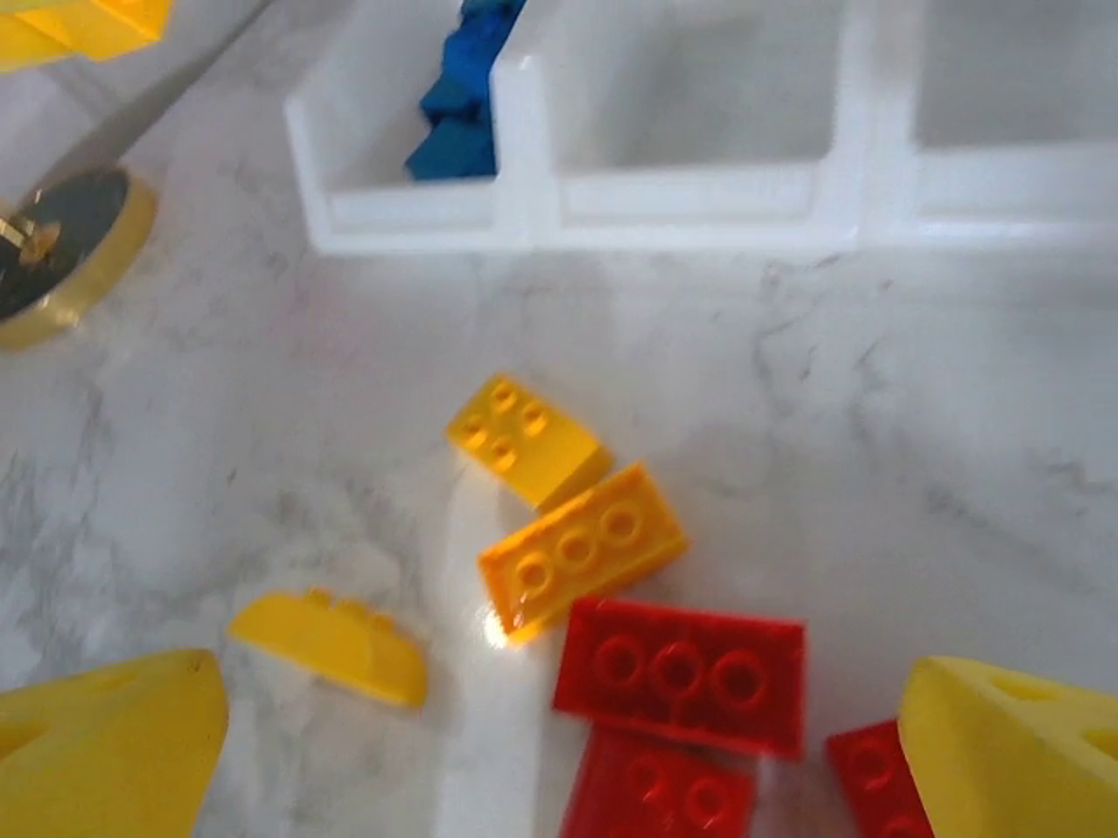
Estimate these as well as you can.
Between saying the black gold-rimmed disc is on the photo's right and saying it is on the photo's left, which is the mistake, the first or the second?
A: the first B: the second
A
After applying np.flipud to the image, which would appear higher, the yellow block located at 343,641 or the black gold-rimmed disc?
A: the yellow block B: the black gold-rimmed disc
A
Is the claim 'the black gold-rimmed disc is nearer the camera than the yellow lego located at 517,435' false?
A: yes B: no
A
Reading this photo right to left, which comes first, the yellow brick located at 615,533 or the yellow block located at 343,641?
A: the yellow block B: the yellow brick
B
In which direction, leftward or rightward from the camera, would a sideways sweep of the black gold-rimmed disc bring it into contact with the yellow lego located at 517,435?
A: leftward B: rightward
B
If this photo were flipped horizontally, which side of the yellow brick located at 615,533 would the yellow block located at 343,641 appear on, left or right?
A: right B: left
A
